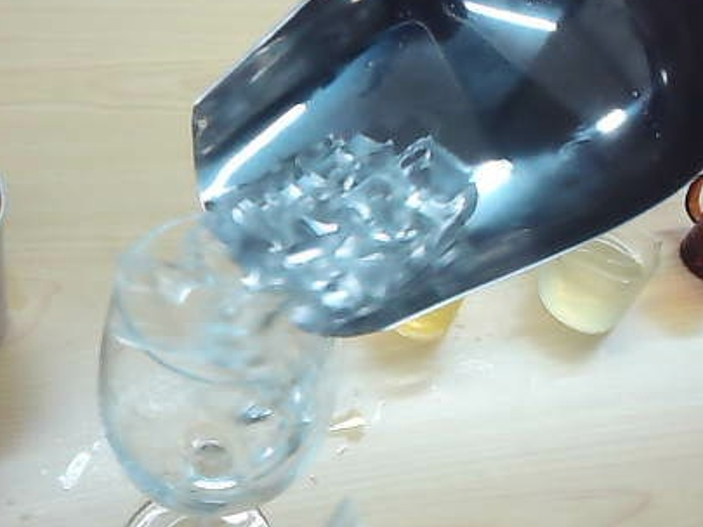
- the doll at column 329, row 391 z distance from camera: Doll not found.
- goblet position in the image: column 212, row 404
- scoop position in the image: column 570, row 58
